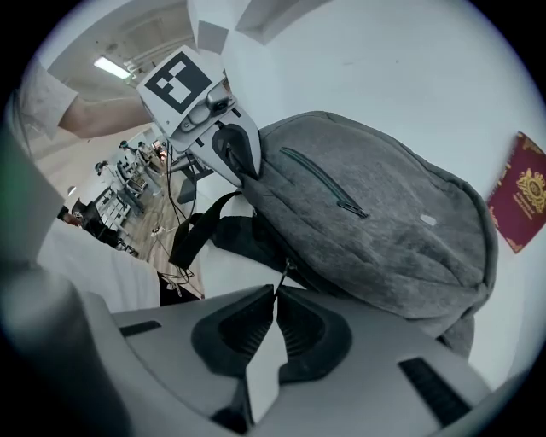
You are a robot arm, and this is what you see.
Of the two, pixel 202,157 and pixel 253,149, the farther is pixel 253,149.
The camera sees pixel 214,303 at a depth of 6.5 centimetres.
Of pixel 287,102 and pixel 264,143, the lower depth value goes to pixel 264,143.
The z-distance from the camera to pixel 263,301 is 8.8 centimetres.
